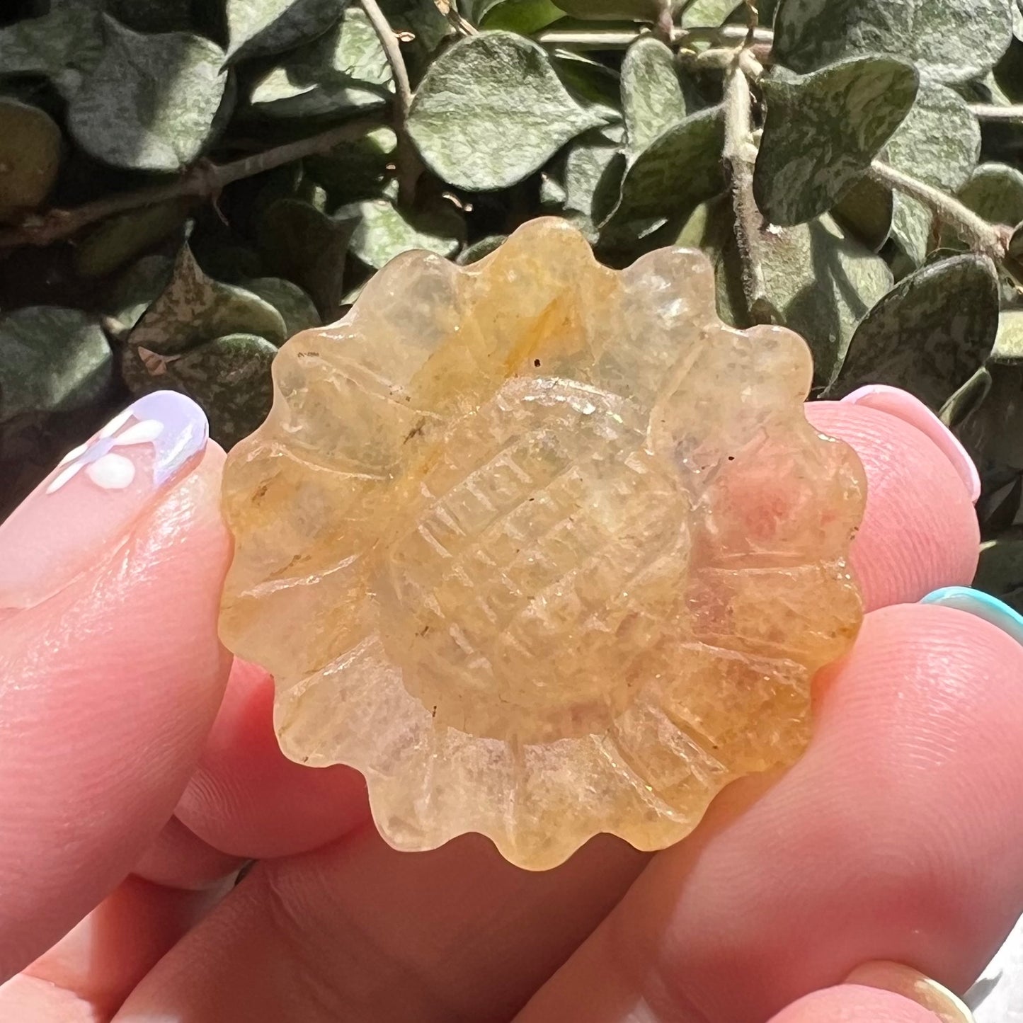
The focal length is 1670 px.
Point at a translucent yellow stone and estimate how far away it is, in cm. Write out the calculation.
Position in the image: (544, 546)
Opposite edges: (236, 551), (850, 536)
Size in the image = sqrt((850 - 236)**2 + (551 - 536)**2) = 614 px
Physical size ~ 3.6 cm
Depth = focal length * physical size / size in the image = 1670 * 3.6 / 614 = 9.8 cm
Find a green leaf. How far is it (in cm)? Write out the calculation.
Position in the image: (492, 112)
Opposite edges: (410, 134), (566, 91)
Size in the image = sqrt((566 - 410)**2 + (134 - 91)**2) = 162 px
Physical size ~ 1.2 cm
Depth = focal length * physical size / size in the image = 1670 * 1.2 / 162 = 12.4 cm
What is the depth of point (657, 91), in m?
0.13
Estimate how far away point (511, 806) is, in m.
0.10
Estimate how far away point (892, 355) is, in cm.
11.9
